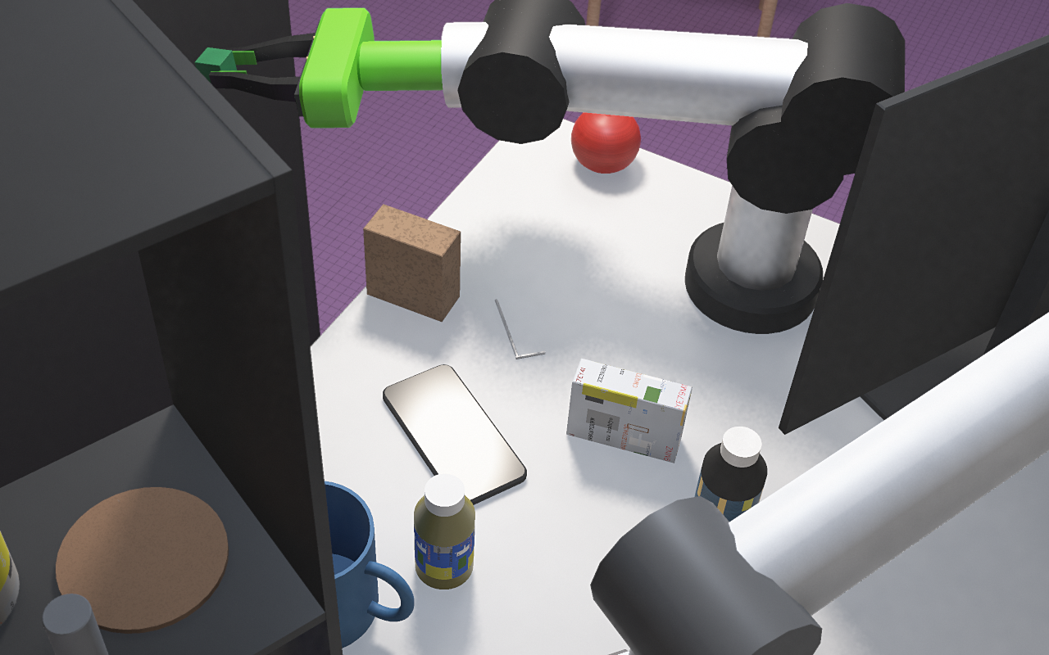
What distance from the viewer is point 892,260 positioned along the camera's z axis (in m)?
0.951

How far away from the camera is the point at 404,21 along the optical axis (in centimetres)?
319.3

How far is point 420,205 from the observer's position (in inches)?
108.29

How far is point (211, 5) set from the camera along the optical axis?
1437 millimetres

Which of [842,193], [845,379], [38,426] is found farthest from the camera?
[842,193]

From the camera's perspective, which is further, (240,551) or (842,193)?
(842,193)

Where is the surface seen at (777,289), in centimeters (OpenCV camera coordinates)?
(23.6, -3.6, 124.1)

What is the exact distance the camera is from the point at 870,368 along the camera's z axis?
3.459ft

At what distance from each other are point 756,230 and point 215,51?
1.711 feet

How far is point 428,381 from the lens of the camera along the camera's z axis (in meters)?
1.179

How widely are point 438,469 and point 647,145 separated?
1909 millimetres

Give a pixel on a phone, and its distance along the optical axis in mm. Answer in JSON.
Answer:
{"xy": [454, 432], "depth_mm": 1141}

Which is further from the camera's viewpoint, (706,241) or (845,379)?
(706,241)

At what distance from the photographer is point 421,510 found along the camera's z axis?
3.272 ft

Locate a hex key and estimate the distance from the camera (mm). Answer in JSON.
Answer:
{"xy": [510, 338], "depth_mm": 1226}

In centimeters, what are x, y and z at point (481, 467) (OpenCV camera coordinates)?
(-3.6, 11.8, 111.7)

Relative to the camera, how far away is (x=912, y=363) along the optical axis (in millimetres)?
1093

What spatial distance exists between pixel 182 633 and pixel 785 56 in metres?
0.684

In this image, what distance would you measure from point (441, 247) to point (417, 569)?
0.972 feet
